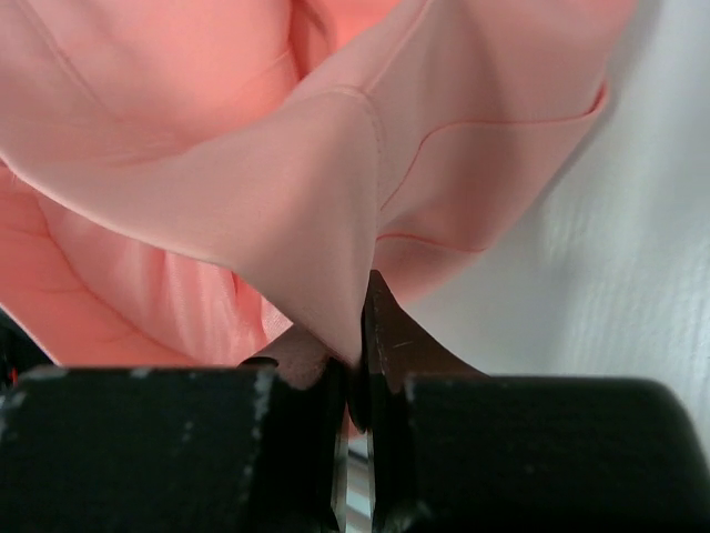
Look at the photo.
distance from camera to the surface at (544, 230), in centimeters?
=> 15.9 centimeters, roughly.
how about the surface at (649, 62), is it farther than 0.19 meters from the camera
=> no
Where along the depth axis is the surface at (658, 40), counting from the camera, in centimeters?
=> Estimated at 13.8 centimeters.
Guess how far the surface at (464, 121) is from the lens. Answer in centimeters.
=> About 17.0 centimeters from the camera.
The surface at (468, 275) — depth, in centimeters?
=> That's 17.8 centimeters.
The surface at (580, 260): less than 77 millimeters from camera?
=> no
